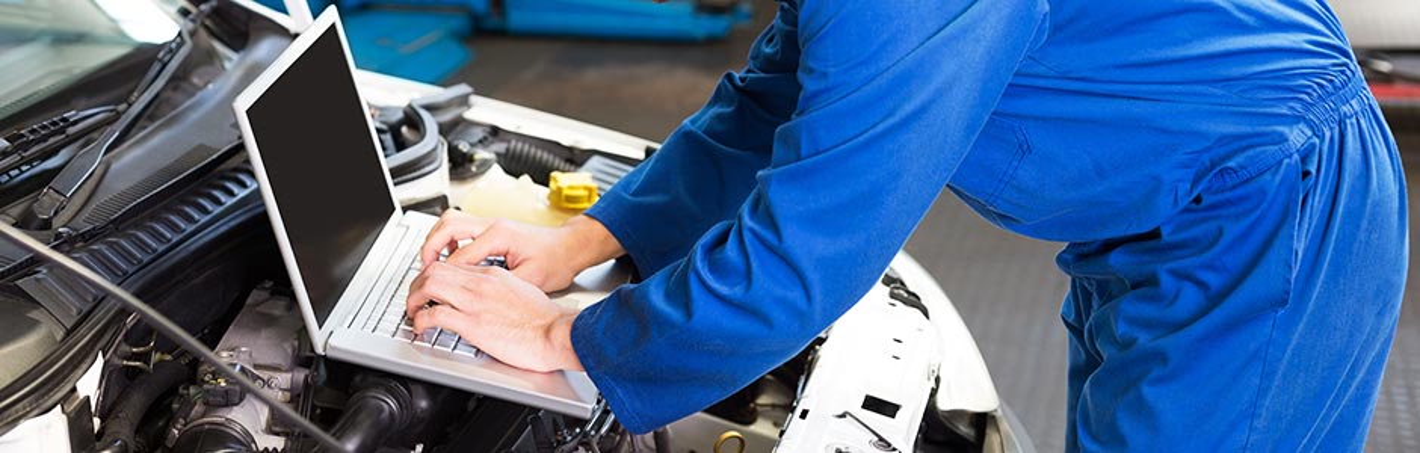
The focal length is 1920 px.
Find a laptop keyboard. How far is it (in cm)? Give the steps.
Pixel: (396, 310)
Endpoints: (401, 239), (434, 348)
Apparent span = √((434 − 401)² + (348 − 239)²) = 114 px
Actual span ≈ 11.5 cm
Distance = focal length × actual span / apparent span = 1920 × 11.5 / 114 = 193.7 cm
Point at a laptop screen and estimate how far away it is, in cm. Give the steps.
Pixel: (322, 166)
Endpoints: (310, 30), (322, 326)
Apparent span = √((322 − 310)² + (326 − 30)²) = 296 px
Actual span ≈ 29.8 cm
Distance = focal length × actual span / apparent span = 1920 × 29.8 / 296 = 193.3 cm
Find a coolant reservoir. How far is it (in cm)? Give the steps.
Pixel: (520, 200)
Endpoints: (452, 194), (589, 204)
Apparent span = √((589 − 452)² + (204 − 194)²) = 137 px
Actual span ≈ 17.1 cm
Distance = focal length × actual span / apparent span = 1920 × 17.1 / 137 = 239.6 cm
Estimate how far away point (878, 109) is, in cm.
161.5
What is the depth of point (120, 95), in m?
2.158
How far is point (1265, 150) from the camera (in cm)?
173.6
